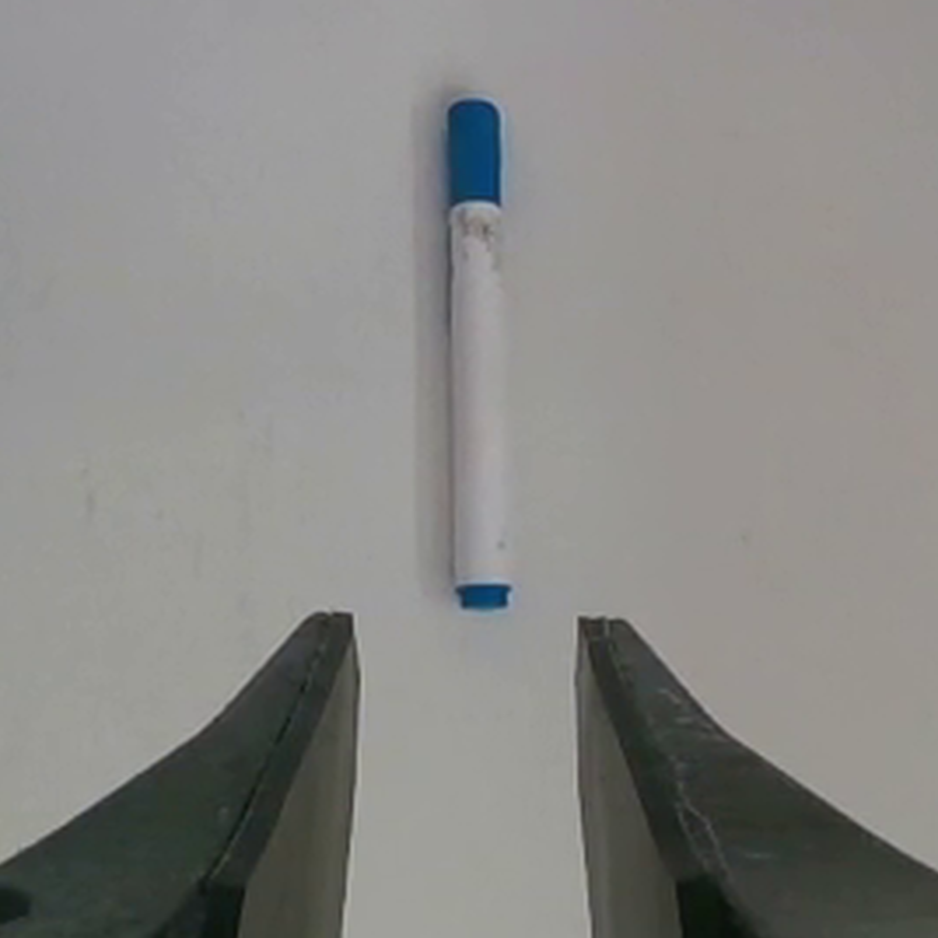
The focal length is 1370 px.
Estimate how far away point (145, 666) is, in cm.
35.3
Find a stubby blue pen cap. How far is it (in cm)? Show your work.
Pixel: (477, 141)
Endpoints: (474, 99), (474, 201)
Size in the image = 201 - 99 = 102 px
Actual size ≈ 3.0 cm
Distance from the camera = focal length · actual size / size in the image = 1370 · 3.0 / 102 = 40.3 cm
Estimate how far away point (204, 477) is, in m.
0.366
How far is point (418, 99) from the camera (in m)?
0.399
